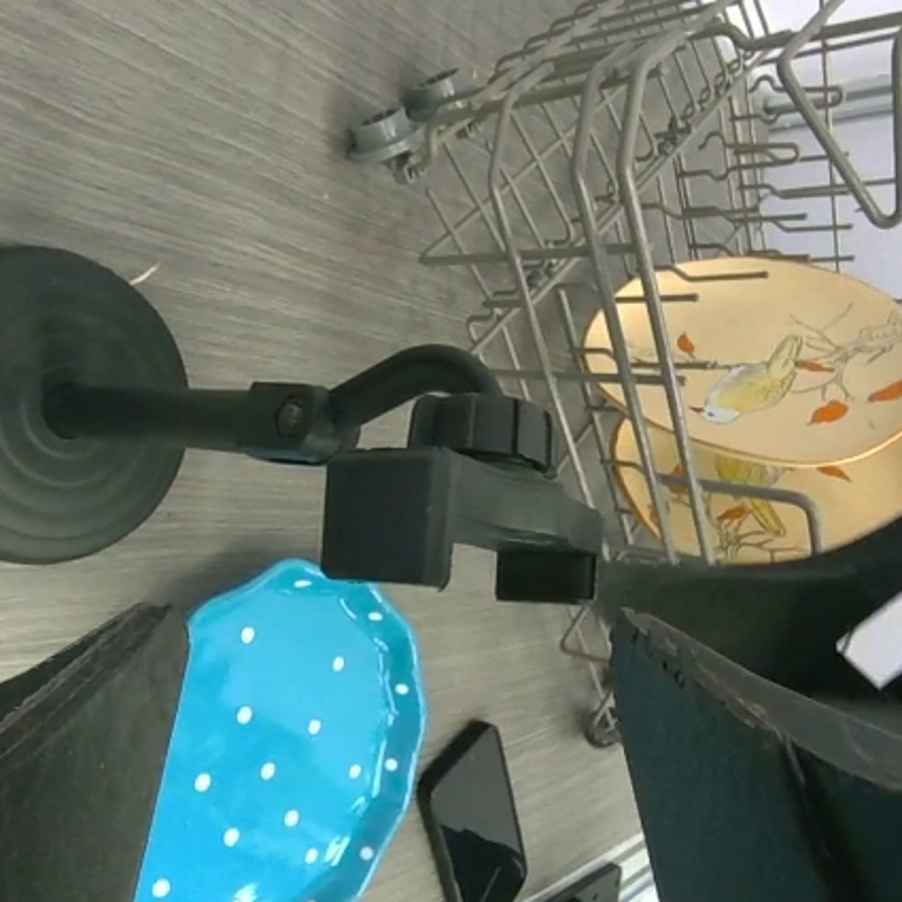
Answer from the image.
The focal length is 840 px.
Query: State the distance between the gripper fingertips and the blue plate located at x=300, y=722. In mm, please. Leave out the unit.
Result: 275
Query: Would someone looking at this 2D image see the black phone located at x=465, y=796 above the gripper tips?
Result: no
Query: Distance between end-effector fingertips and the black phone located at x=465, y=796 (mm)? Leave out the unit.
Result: 415
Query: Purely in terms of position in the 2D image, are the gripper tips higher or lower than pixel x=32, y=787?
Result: higher
